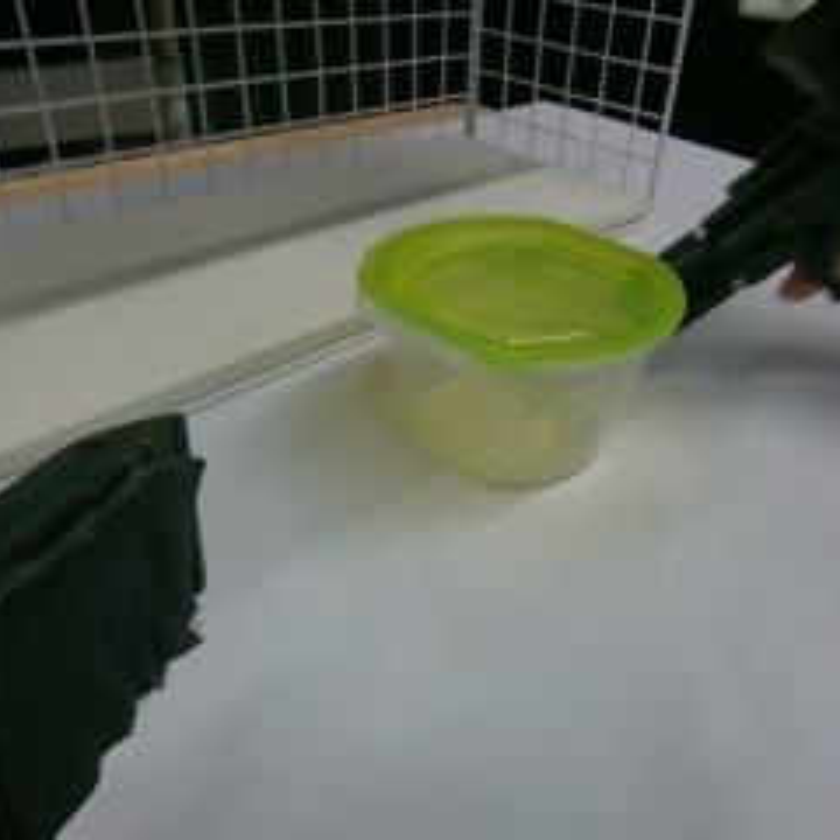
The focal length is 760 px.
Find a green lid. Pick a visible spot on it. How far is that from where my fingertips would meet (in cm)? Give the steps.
Where the fingertips would meet: pixel (569, 463), depth ≈ 11.2 cm
Green lid: pixel (530, 288), depth ≈ 26.2 cm
Forward = object depth - fingertip depth = 26.2 - 11.2 = 15.0 cm
Right of the fingertips ≈ 0.1 cm
Down from the fingertips ≈ -5.2 cm
Total distance = sqrt(forward^2 + right^2 + down^2) = sqrt(15.0^2 + 0.1^2 + (-5.2)^2) = 15.9 cm
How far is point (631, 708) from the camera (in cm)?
19.2
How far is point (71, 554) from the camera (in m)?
0.065
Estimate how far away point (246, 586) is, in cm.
21.3
